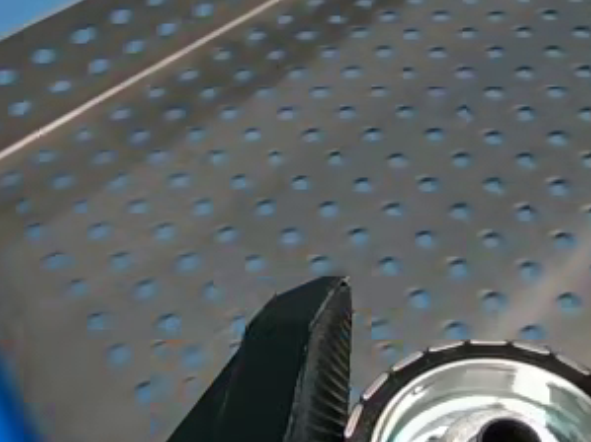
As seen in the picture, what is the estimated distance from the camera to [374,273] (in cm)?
23.1

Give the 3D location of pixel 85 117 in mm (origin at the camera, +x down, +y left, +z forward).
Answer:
(-37, 72, 283)

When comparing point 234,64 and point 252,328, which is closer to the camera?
point 252,328

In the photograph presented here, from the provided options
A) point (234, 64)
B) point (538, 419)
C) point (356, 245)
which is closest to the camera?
point (538, 419)

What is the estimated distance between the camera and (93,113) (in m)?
0.284

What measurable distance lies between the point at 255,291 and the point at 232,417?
160 millimetres

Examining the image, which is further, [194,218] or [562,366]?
[194,218]

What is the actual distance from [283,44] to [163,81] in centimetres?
4.6

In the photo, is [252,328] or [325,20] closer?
[252,328]

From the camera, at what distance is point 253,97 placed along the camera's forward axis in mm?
280

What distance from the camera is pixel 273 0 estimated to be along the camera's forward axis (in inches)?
12.15

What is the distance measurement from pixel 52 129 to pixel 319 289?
209 millimetres

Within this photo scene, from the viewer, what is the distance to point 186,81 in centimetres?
28.8

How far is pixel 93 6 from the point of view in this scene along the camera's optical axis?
0.285 meters

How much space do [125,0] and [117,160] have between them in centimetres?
6.2

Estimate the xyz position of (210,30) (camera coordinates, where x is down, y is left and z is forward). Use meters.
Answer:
(-0.073, 0.032, 0.303)

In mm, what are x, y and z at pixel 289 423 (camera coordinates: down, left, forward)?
(18, 0, 72)

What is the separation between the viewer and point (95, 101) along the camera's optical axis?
0.957 ft

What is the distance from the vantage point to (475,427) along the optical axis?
0.083 m

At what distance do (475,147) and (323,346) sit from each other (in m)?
0.178

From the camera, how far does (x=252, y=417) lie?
0.073 meters

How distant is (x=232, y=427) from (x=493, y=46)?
23.5cm

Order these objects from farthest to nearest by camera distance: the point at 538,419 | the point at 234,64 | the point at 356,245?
the point at 234,64 > the point at 356,245 > the point at 538,419
